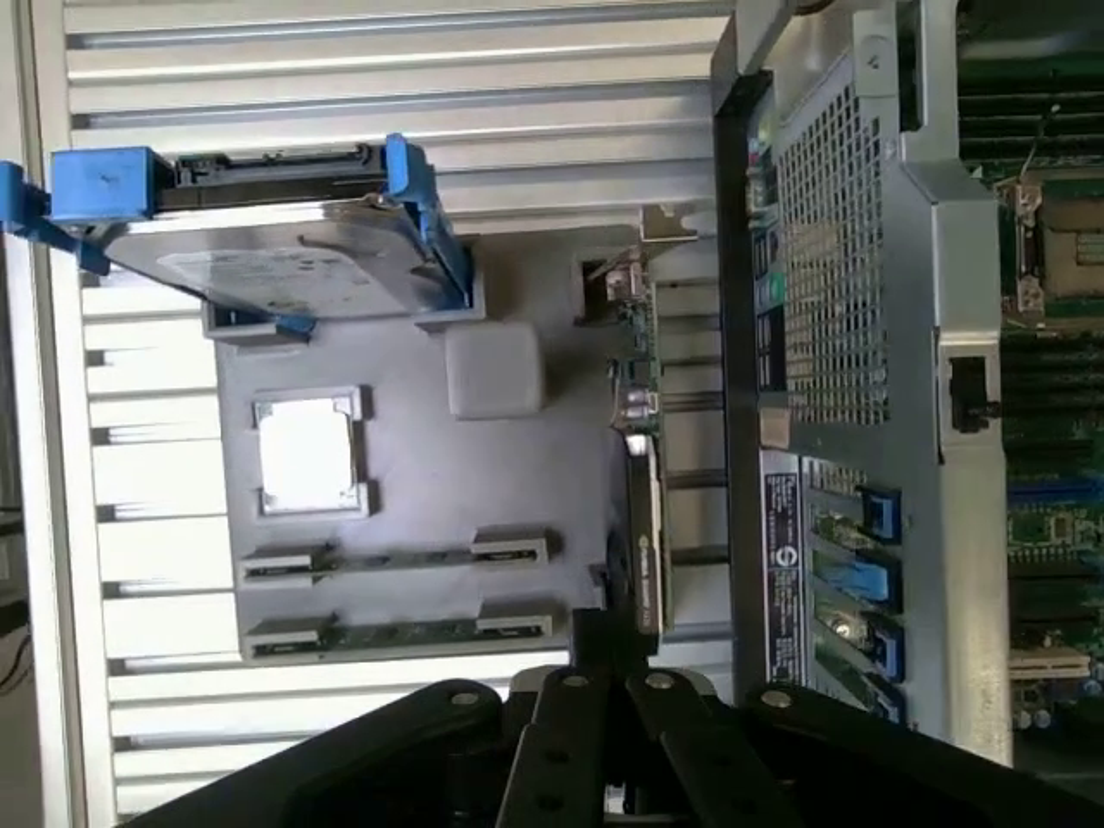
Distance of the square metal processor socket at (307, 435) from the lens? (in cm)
32cm
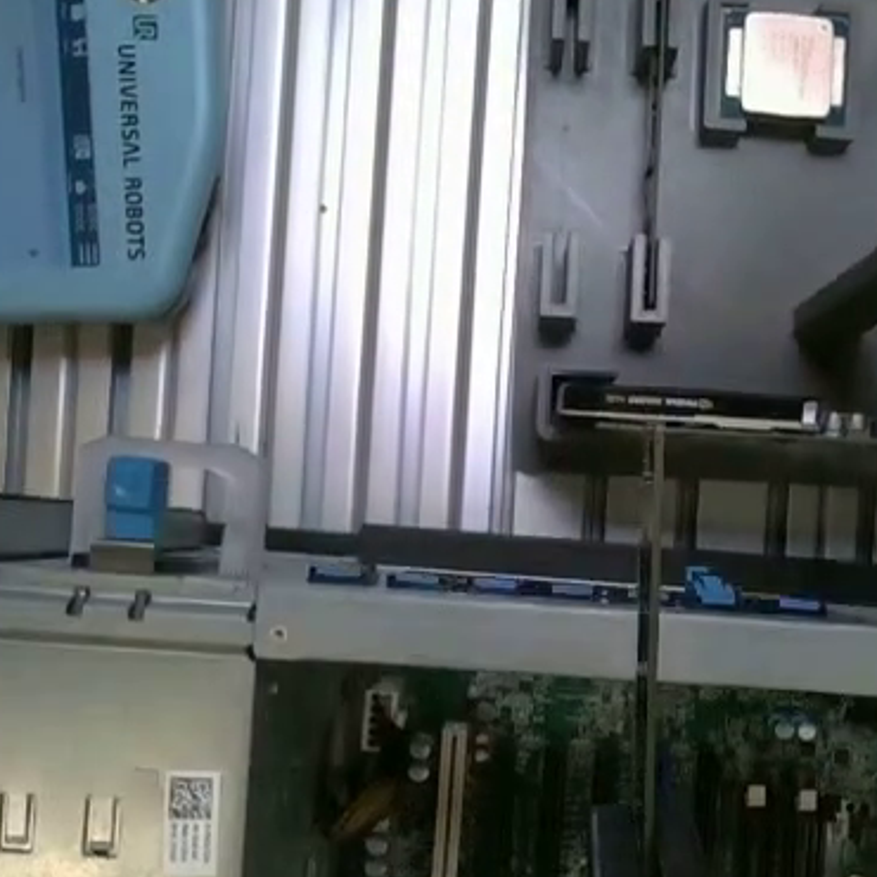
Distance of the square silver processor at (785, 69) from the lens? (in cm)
38cm
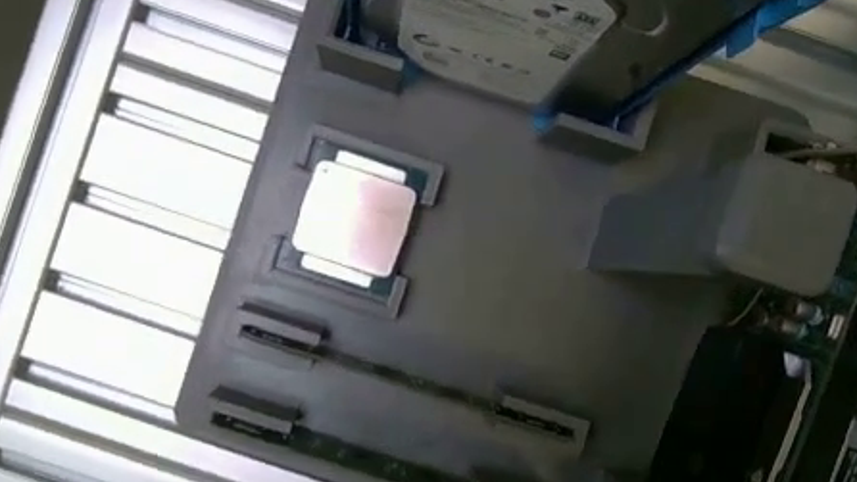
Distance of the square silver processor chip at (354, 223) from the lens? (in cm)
30cm
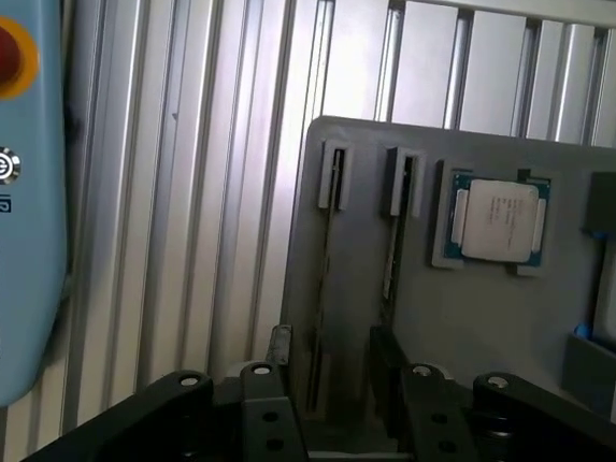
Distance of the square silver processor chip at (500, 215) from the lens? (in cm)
22cm
